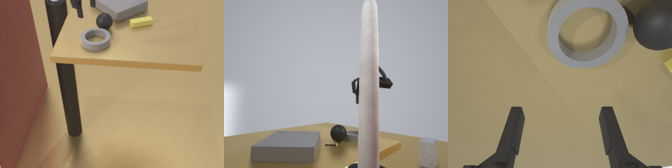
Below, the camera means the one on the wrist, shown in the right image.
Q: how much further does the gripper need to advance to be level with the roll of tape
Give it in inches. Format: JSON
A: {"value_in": 5.0}
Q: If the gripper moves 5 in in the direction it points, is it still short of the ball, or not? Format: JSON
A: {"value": false}
